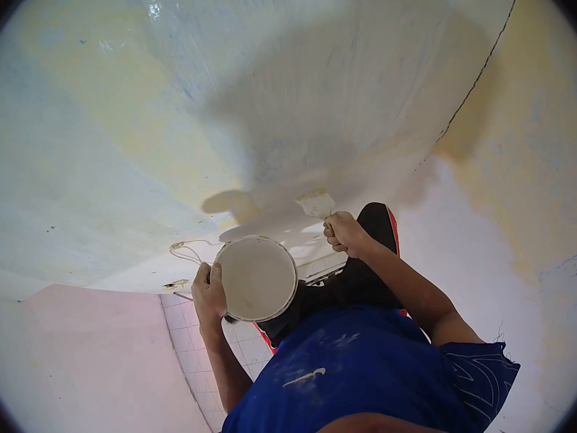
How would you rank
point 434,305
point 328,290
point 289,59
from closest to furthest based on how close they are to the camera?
point 289,59 → point 434,305 → point 328,290

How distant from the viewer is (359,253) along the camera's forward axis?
0.414 metres

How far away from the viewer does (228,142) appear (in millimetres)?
337

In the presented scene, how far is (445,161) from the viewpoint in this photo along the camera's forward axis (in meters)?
0.605

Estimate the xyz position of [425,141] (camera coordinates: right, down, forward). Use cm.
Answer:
(43.8, -23.9, 58.2)

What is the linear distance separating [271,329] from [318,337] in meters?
0.220

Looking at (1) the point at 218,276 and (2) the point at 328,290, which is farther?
(2) the point at 328,290

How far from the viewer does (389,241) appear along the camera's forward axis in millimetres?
630

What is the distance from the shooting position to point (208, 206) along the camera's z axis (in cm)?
50.9

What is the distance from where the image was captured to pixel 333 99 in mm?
323

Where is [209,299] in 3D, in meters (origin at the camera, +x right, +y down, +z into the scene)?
(-0.148, 0.155, 0.376)

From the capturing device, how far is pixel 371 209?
735mm

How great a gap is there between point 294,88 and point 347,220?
26.9 centimetres

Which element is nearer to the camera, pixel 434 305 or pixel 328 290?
pixel 434 305

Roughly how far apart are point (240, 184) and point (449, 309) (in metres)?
0.502

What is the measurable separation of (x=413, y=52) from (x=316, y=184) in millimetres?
413

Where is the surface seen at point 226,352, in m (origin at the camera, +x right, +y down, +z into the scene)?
(-0.123, 0.270, 0.368)

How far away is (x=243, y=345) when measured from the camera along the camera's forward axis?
7.549 ft

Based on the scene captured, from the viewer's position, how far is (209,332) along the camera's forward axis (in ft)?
1.179

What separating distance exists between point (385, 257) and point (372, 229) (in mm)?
330

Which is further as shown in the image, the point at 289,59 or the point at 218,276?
the point at 218,276

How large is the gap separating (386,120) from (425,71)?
0.152 m

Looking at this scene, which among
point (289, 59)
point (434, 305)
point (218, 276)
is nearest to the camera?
point (289, 59)
